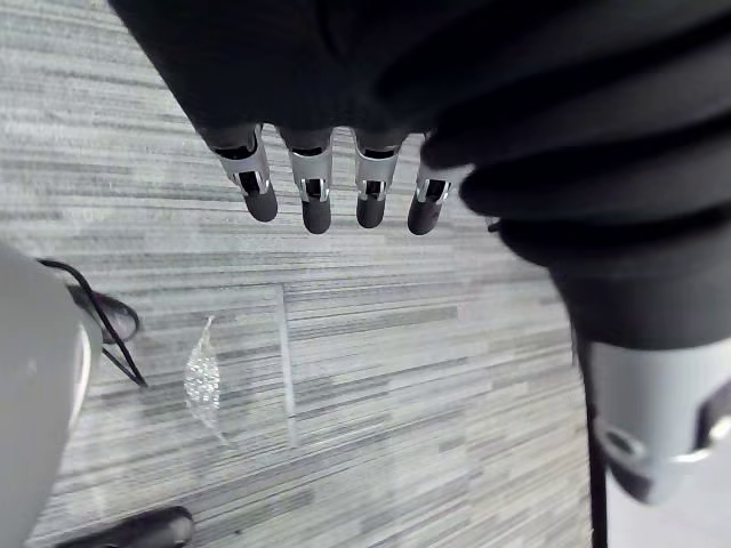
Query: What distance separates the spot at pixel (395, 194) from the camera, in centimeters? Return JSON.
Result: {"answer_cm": 74.9}
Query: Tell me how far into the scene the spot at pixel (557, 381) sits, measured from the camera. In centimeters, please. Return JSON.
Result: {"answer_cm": 102.6}
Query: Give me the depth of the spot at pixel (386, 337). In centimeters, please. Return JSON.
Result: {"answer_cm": 72.5}
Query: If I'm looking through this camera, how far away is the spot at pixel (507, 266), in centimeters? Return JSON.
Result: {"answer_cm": 92.9}
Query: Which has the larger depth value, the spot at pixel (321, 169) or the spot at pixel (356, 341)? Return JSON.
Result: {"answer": "spot at pixel (356, 341)"}
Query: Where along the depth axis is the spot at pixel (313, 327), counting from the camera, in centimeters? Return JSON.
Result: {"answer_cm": 64.4}
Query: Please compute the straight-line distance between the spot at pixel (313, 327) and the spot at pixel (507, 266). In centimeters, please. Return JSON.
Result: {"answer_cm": 56.5}
